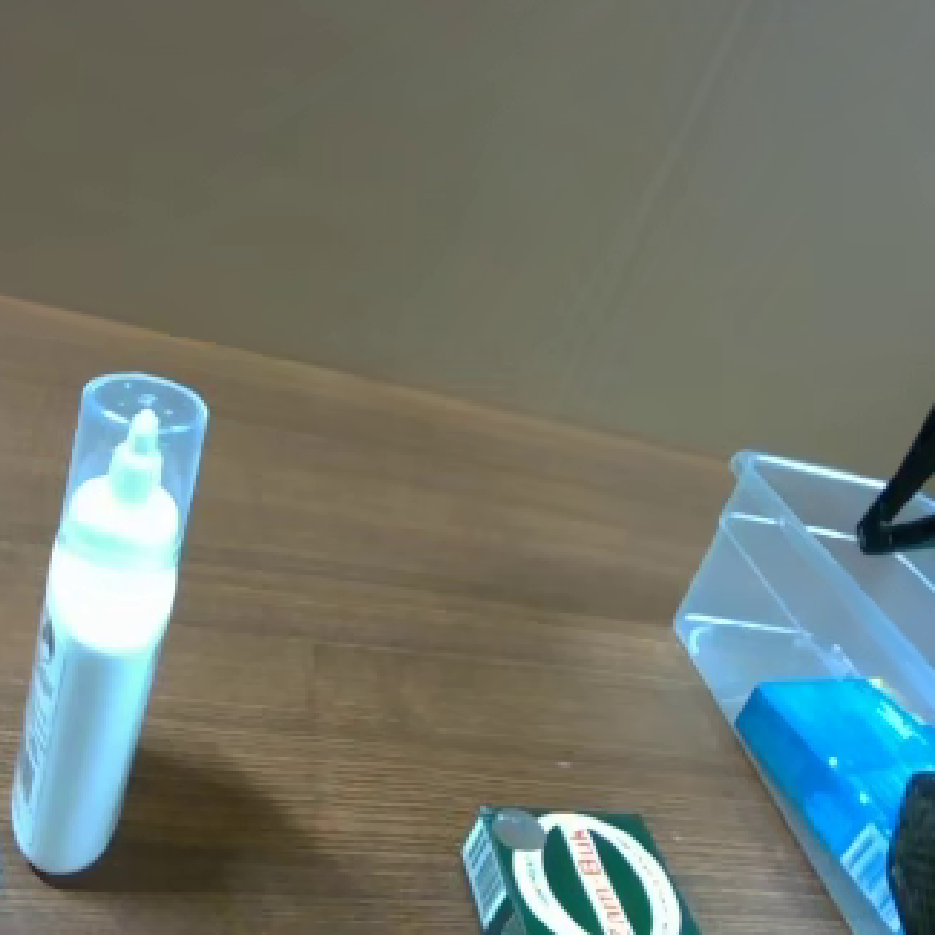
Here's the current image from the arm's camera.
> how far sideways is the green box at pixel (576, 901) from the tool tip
39 mm right.
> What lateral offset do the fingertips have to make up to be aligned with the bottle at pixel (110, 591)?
79 mm left.
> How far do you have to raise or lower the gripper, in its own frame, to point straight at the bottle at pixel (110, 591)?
46 mm down.
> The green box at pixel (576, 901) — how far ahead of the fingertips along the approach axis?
Around 127 mm.
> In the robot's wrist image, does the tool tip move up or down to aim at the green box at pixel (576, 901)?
Down.
